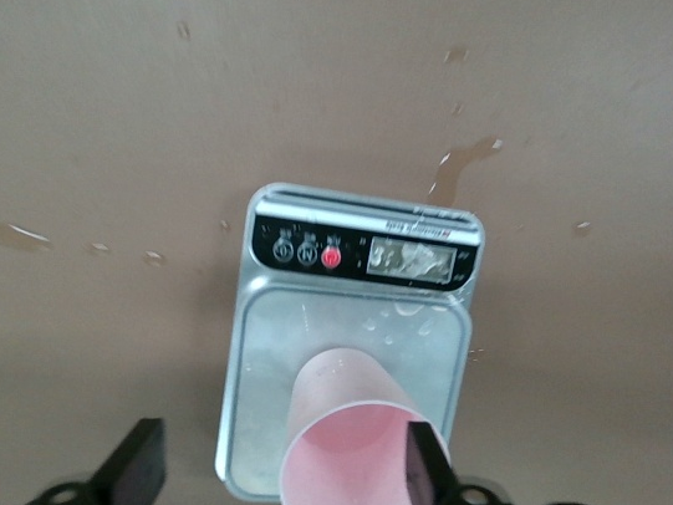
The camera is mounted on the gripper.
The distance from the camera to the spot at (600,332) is 34.6 centimeters.
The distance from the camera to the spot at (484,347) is 33.6 centimeters.
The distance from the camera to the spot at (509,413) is 35.1 centimeters.
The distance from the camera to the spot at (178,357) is 30.7 centimeters.
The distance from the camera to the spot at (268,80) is 27.7 centimeters.
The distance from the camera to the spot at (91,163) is 27.3 centimeters.
